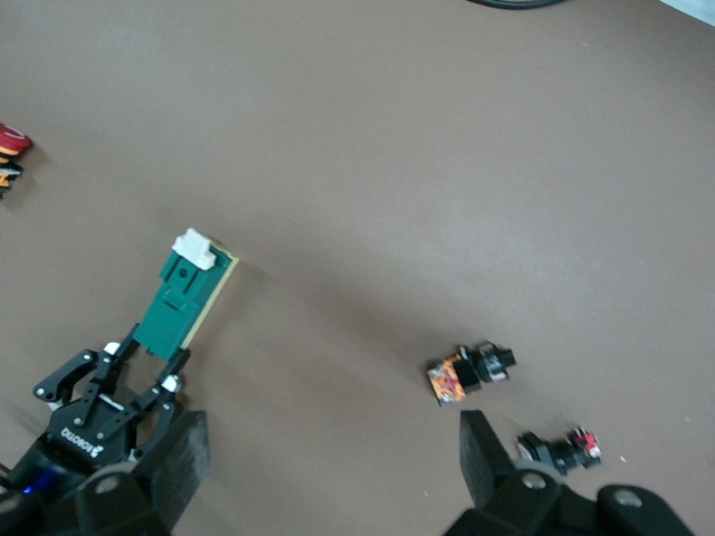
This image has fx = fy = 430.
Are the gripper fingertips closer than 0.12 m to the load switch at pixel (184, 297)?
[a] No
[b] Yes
[a]

